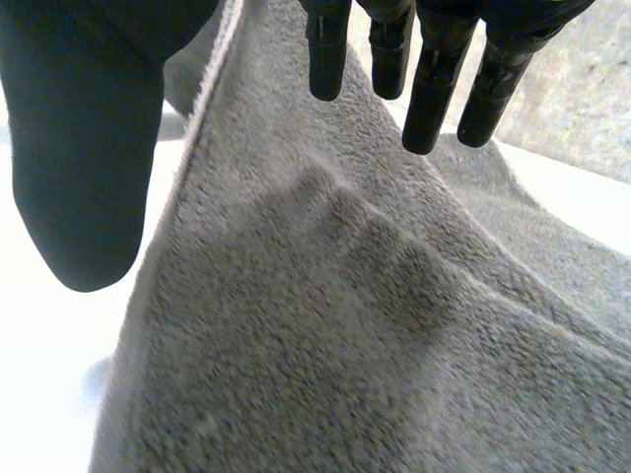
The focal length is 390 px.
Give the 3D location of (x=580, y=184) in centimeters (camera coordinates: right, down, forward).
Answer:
(42.2, -7.6, 60.5)

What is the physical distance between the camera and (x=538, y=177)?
0.605m

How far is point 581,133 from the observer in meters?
0.649

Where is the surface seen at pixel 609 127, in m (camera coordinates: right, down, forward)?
(0.485, -0.172, 0.626)

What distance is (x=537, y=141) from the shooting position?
68.6cm

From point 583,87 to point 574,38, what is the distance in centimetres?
7.7

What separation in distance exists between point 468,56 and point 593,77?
0.654ft

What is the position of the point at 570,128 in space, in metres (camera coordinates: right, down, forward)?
(0.439, -0.178, 0.654)

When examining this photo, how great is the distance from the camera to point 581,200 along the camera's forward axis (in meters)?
0.562

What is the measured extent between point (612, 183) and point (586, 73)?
18.4 cm

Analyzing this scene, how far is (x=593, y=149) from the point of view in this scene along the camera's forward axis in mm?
646

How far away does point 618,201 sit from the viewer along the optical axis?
0.579m

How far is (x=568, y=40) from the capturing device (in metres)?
0.621

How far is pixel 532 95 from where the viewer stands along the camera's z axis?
2.197 feet

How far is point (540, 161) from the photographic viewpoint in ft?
2.167
